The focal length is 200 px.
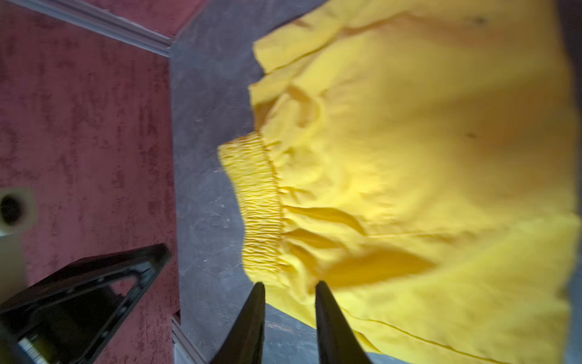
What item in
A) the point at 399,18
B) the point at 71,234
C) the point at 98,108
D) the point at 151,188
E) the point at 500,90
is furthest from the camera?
the point at 151,188

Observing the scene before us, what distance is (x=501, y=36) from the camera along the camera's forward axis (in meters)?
0.136

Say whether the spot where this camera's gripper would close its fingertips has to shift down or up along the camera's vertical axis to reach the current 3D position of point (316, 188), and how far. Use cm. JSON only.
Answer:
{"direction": "up", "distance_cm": 4.1}

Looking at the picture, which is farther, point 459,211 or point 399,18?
point 399,18

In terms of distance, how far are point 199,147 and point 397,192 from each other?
40.5 cm

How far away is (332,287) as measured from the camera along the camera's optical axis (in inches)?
6.87

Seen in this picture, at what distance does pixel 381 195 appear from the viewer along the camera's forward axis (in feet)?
0.544

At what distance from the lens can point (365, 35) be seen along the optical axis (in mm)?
173

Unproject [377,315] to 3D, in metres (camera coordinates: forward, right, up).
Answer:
(0.164, 0.072, -0.104)

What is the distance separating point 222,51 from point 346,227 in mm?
358

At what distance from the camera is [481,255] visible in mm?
130

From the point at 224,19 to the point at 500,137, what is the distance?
410mm

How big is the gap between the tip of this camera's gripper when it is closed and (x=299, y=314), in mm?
137

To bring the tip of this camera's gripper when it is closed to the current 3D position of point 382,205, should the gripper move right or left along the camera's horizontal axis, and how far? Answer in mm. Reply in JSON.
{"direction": "right", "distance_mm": 78}

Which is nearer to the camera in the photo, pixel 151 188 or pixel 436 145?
pixel 436 145

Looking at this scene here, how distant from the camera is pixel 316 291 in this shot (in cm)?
8.5

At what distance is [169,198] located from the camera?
593 millimetres

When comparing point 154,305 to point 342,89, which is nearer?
point 342,89

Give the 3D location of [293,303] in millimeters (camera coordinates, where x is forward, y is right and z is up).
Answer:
(207, 6, -120)

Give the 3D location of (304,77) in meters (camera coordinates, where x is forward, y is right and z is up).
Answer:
(0.202, 0.017, 0.093)

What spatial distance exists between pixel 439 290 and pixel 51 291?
0.836 feet

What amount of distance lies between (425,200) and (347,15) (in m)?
0.174

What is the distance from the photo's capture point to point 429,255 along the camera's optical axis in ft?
0.481

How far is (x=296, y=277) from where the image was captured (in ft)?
0.646

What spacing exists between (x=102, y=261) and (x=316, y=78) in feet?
0.796

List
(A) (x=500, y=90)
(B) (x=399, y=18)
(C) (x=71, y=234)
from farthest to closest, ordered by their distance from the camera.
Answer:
(C) (x=71, y=234)
(B) (x=399, y=18)
(A) (x=500, y=90)

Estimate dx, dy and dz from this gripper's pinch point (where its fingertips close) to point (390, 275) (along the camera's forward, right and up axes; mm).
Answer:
(61, 80, -20)
